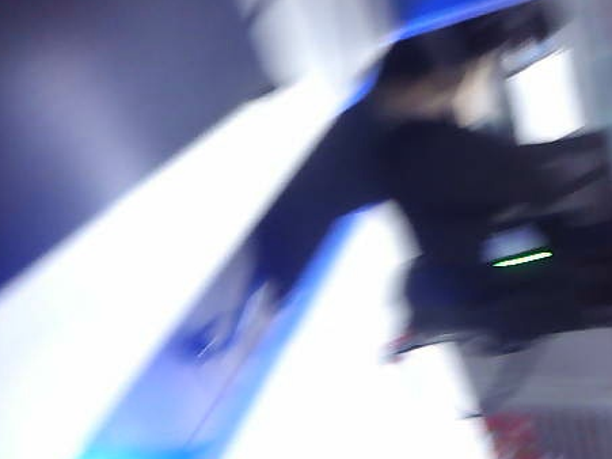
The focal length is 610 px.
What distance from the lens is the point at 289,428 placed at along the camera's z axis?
0.341 metres

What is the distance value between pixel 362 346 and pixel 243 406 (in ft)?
0.445

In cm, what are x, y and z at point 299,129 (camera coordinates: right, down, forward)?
(-0.4, -6.0, 37.4)

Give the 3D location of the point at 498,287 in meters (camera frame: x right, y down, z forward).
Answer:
(0.128, 0.038, 0.409)

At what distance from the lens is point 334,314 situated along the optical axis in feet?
1.309

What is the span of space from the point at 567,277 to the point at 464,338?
0.082 metres

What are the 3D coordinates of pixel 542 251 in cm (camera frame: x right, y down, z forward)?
(15.3, 1.5, 40.0)

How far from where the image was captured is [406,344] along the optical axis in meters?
0.492

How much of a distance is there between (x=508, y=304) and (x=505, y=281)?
0.017 meters

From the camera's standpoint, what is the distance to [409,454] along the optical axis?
1.545ft

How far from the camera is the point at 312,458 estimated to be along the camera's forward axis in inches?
14.06

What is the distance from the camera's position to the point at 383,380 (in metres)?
0.451

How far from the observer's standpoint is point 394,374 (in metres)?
0.469

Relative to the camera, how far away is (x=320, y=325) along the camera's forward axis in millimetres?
385

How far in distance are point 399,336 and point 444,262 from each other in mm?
81

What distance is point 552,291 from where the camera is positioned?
1.303 feet

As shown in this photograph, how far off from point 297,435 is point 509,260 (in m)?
0.178

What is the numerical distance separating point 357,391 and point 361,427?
2.4cm
